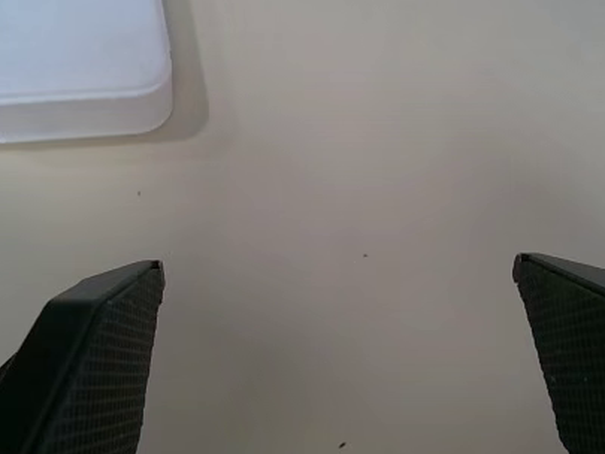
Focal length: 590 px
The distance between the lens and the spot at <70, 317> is seventy-one millimetres.
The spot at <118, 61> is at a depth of one hundred sixty-five millimetres.
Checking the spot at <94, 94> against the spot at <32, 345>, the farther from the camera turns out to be the spot at <94, 94>.
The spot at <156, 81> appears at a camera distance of one hundred sixty-five millimetres.
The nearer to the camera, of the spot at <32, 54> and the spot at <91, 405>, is the spot at <91, 405>.
